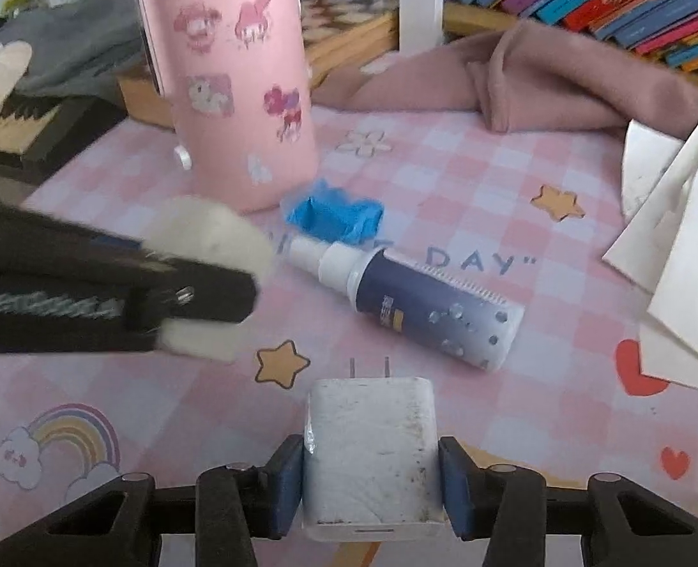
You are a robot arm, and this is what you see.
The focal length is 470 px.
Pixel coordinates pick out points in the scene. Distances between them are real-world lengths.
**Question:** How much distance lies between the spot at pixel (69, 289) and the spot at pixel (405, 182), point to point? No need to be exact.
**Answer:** 26 centimeters.

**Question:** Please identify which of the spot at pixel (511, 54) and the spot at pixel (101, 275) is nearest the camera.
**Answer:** The spot at pixel (101, 275).

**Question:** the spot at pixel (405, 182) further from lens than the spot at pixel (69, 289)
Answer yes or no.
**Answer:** Yes.

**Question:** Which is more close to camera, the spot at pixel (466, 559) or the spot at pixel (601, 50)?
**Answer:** The spot at pixel (466, 559).

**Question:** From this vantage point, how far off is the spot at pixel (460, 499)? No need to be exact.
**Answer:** 10 centimeters.

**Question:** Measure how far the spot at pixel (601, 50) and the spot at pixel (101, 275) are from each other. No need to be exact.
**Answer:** 42 centimeters.

